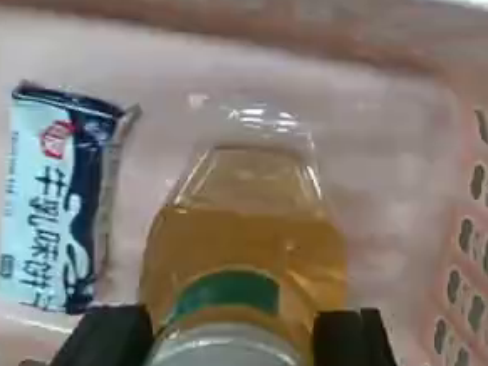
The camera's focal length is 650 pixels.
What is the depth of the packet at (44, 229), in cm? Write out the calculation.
Physical span ≈ 8.9 cm
Opposite edges: (27, 305), (75, 95)
Apparent span = √((75 - 27)² + (305 - 95)²) = 215 px
Distance = focal length × physical span / apparent span = 650 × 8.9 / 215 = 26.9 cm
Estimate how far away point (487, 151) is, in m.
0.247
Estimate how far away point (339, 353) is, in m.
0.123
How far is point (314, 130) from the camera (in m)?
0.272
